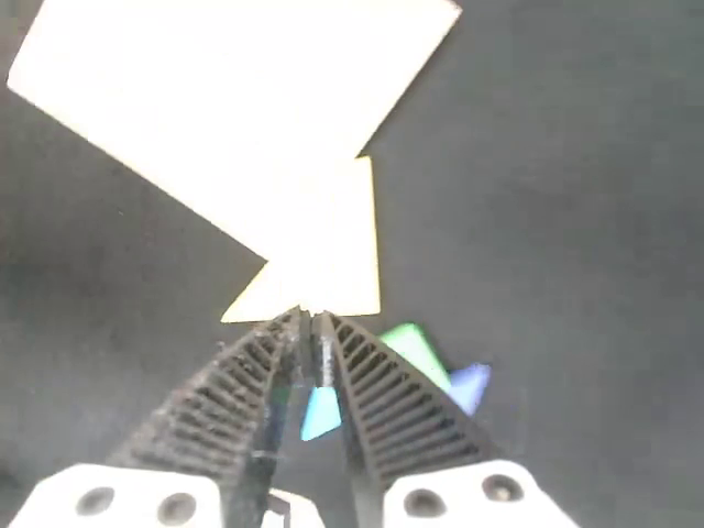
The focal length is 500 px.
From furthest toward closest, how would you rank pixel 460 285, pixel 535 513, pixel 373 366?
pixel 460 285 > pixel 373 366 > pixel 535 513

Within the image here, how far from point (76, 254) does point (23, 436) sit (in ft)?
0.35

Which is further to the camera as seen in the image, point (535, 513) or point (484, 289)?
point (484, 289)

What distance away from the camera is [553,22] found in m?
0.19

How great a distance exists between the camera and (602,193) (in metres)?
0.21

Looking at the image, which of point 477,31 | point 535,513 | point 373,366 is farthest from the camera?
point 477,31

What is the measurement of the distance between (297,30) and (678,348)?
22.6 centimetres

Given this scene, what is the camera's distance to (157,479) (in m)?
0.07

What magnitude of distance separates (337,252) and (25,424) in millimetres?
180

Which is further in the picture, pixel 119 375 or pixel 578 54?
pixel 119 375

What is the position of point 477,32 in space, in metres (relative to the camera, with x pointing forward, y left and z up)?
(0.189, -0.050, 0.084)

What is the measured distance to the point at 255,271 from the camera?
0.727 ft

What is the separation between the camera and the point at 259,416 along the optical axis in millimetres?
91

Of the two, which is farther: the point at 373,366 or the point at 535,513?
the point at 373,366

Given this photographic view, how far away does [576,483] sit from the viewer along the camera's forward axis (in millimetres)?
272

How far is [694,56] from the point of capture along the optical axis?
19.4 centimetres

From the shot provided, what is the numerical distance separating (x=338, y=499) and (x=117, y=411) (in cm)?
12.5

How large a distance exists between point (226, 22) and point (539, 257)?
0.16 meters

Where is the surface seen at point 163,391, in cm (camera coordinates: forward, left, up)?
(24.4, 8.9, -6.6)

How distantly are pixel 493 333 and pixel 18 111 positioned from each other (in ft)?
0.73

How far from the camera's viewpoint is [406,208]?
21.3 cm

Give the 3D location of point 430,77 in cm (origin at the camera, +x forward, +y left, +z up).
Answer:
(19.4, -3.3, 6.9)

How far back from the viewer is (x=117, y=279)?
222 millimetres
